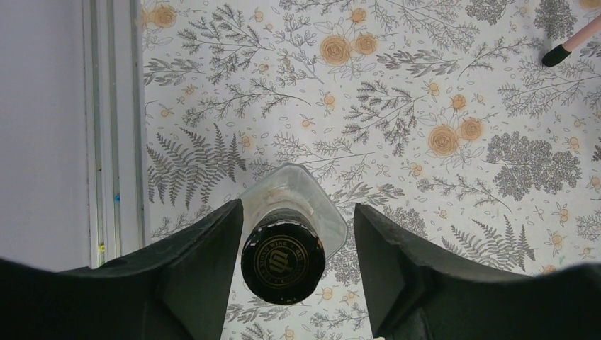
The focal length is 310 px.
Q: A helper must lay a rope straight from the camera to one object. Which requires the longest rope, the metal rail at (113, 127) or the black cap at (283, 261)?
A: the metal rail
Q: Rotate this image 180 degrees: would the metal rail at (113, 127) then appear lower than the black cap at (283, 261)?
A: yes
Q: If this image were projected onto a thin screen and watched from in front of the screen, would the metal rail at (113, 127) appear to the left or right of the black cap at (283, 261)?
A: left
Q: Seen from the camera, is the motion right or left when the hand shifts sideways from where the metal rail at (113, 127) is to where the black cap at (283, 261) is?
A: right
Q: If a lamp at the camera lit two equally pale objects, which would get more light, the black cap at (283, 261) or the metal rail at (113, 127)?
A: the black cap
